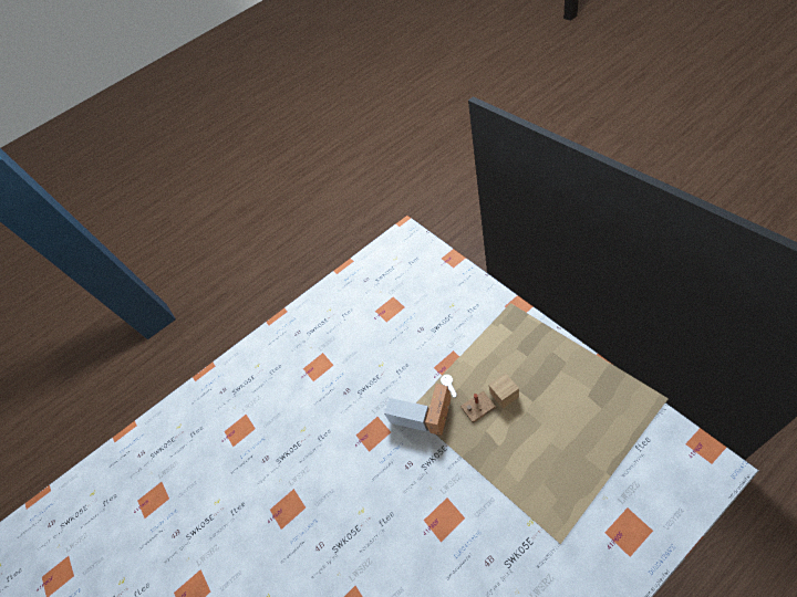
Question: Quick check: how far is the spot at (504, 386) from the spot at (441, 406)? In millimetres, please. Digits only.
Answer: 142

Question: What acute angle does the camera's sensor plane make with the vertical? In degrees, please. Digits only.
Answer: 53

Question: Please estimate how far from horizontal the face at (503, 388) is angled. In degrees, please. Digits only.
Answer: 1

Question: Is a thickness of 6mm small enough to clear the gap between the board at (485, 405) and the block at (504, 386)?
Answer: Yes.

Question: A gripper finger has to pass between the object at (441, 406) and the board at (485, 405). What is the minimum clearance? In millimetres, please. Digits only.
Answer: 26

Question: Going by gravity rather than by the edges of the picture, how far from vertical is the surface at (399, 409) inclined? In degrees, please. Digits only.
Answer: 89

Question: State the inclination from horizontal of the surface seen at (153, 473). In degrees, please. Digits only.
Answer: 0

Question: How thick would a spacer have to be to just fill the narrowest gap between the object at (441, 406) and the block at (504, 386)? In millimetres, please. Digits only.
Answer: 86

